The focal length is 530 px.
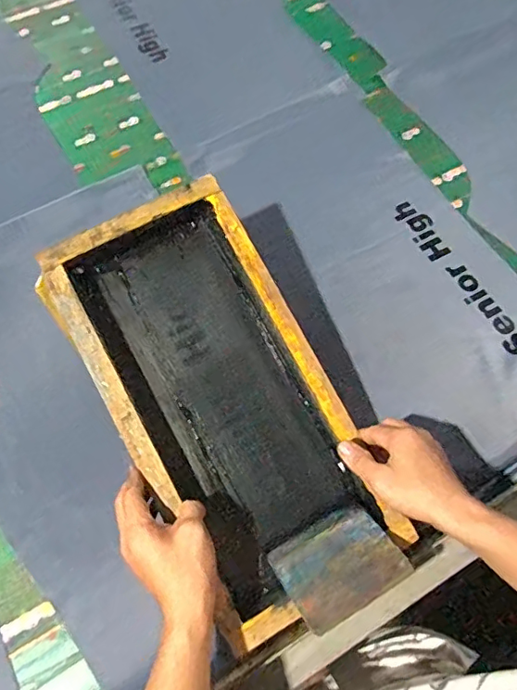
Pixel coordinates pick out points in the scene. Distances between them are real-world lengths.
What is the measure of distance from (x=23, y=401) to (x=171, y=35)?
0.73 m

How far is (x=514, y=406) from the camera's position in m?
0.66

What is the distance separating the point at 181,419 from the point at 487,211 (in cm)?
86.5

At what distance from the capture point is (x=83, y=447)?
64.5 centimetres

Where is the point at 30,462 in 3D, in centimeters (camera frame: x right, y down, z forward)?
(-26.8, 13.8, 61.9)

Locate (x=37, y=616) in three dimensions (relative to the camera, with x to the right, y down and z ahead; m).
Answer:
(-0.233, 0.286, 0.556)

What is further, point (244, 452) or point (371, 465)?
point (244, 452)

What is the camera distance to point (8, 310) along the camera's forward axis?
2.283ft

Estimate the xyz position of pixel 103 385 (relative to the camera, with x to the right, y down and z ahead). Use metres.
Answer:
(-0.156, 0.041, 0.530)

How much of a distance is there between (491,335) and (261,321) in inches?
12.69

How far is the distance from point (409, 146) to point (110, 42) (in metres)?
0.58

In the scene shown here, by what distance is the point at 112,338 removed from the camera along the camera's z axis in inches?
22.90

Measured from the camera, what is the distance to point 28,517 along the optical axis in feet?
1.94

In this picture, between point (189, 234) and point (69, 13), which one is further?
point (69, 13)

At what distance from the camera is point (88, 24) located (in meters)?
1.00

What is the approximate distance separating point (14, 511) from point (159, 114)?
65.7 cm

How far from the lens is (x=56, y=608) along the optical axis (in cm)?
56.0

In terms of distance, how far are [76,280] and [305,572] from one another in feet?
1.27

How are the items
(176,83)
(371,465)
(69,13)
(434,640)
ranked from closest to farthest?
(371,465) < (434,640) < (176,83) < (69,13)

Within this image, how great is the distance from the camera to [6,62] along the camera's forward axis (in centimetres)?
92.6

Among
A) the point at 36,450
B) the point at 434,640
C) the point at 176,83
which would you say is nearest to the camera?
the point at 434,640

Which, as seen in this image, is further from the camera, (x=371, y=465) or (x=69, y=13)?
(x=69, y=13)

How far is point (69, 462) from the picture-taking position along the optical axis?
24.84 inches
